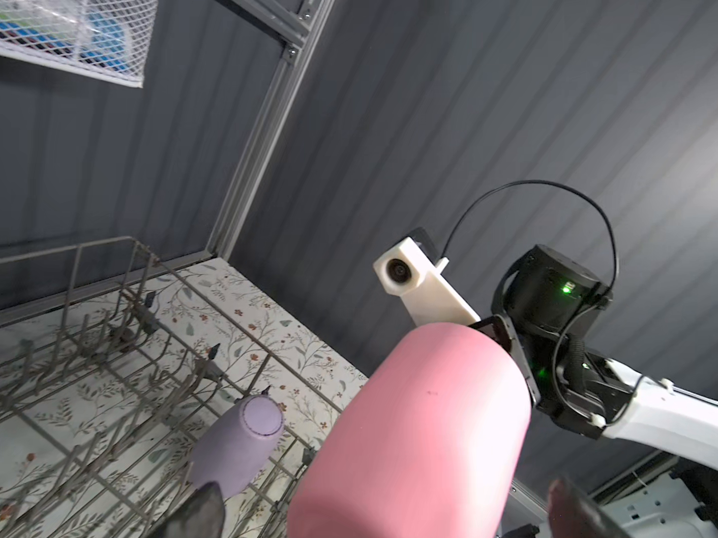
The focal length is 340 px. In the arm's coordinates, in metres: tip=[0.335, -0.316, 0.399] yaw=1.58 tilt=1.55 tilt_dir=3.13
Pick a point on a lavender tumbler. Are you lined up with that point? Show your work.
Lavender tumbler: at (231, 451)
Where the gripper would land if lowered vertically: (356, 530)
Gap right in the picture ≈ -0.032 m
Gap up in the picture ≈ 0.186 m
Picture right, in the arm's axes = (cos(yaw), sin(yaw)) = (cos(1.58), sin(1.58)) = (-0.009, 1.000)
Picture up, in the arm's axes = (-sin(yaw), cos(yaw)) = (-1.000, -0.009)
Move = gap right · picture right + gap up · picture up = -0.032 · (-0.009, 1.000) + 0.186 · (-1.000, -0.009) = (-0.186, -0.034) m
New position = tip + move = (0.335, -0.316) + (-0.186, -0.034) = (0.149, -0.350) m
Length of the move = √((-0.186)² + (-0.034)²) = 0.189 m
Lined up (within 0.02 m)? 0.189 ≥ 0.02, so no
